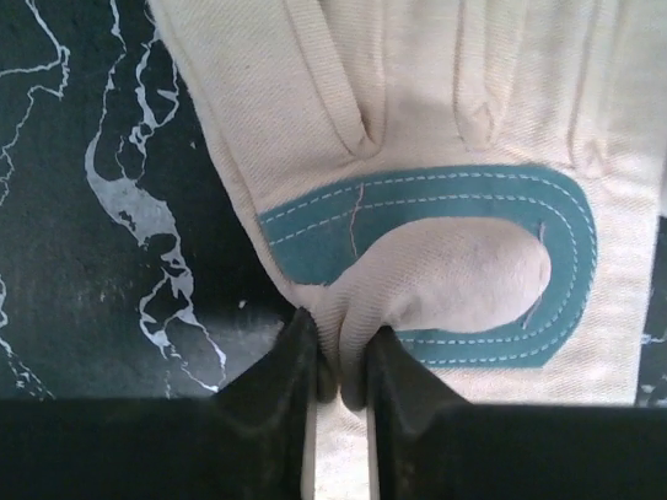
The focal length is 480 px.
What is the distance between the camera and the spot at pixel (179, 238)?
149 mm
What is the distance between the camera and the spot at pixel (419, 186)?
146 mm
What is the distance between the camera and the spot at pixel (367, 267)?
132 mm
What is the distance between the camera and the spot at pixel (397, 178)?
146 mm
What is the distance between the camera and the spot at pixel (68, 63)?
131 mm
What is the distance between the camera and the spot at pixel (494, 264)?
134 mm
